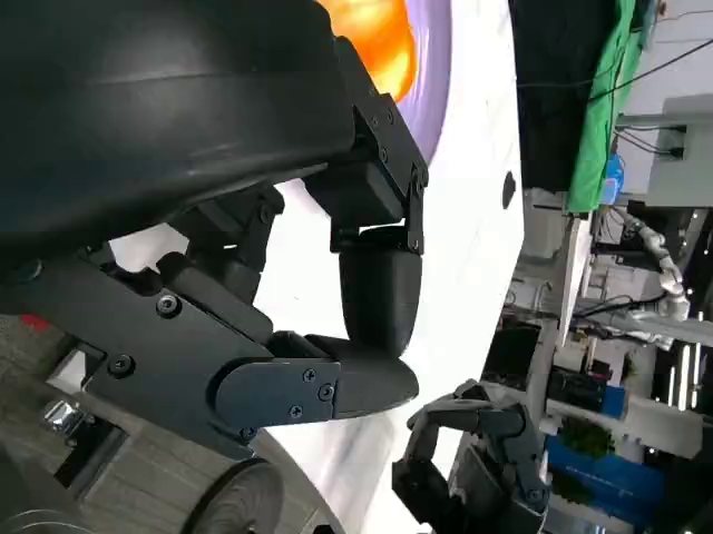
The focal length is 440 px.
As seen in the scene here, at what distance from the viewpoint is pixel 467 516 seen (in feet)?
0.83

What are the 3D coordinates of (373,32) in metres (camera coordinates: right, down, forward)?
(0.005, -0.109, 0.201)

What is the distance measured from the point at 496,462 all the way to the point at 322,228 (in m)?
0.17

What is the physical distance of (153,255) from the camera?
0.17 meters

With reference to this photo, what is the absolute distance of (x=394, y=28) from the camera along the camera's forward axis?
0.688ft

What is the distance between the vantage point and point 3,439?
27.54 inches

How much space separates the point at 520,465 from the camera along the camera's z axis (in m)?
0.24

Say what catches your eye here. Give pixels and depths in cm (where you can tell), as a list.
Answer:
- bread [379, 38]: 20.4 cm
- plate [429, 78]

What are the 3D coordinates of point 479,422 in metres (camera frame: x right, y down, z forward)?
(0.067, 0.088, 0.250)

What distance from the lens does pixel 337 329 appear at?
0.29m

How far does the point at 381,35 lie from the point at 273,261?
12.4 cm

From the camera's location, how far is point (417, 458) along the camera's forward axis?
0.922 feet

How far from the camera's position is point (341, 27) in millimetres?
189
